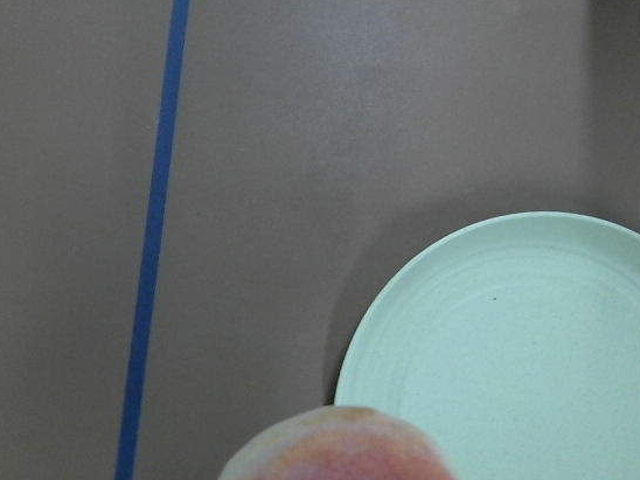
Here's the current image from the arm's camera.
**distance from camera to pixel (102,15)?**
32.3 centimeters.

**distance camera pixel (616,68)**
34.1 centimeters.

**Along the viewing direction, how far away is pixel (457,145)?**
33.0 centimeters.

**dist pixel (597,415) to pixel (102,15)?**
37.8 centimeters.

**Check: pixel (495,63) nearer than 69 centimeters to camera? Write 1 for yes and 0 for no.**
1

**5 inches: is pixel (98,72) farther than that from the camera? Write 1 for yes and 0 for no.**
1

